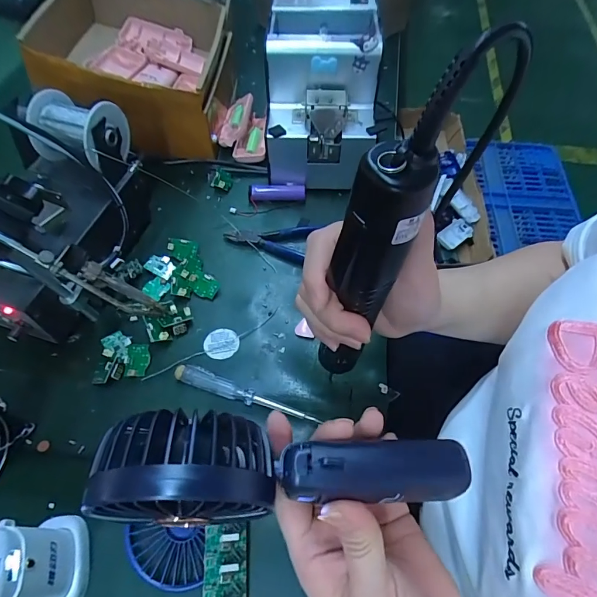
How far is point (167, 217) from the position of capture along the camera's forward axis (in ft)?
1.55

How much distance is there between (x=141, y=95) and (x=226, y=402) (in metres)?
0.34

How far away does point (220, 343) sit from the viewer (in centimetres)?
38.8

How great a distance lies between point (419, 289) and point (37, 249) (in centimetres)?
24.4

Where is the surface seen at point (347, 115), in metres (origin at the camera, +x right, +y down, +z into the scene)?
(0.055, -0.204, 0.438)

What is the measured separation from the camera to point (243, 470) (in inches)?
6.84

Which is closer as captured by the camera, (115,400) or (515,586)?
(515,586)

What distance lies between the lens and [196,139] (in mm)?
486

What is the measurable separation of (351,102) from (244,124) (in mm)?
146

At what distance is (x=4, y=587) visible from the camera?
217mm

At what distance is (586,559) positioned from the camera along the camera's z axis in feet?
0.58

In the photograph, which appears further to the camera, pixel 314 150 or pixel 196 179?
pixel 196 179

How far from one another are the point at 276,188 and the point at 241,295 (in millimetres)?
146

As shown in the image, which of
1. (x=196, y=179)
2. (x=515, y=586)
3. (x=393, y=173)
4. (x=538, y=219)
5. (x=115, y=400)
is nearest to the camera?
(x=393, y=173)

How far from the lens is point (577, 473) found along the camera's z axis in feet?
0.65

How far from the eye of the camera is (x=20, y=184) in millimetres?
260

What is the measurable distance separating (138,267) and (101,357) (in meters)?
0.10

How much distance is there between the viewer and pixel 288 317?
408 millimetres

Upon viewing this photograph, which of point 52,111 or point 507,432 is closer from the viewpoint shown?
point 507,432

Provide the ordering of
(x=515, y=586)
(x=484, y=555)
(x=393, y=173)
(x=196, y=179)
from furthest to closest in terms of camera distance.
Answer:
(x=196, y=179), (x=484, y=555), (x=515, y=586), (x=393, y=173)

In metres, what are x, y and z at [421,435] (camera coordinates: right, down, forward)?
(0.123, 0.137, 0.393)

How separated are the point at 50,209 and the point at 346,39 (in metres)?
0.34

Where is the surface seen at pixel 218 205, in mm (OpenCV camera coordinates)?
(-98, -114, 480)
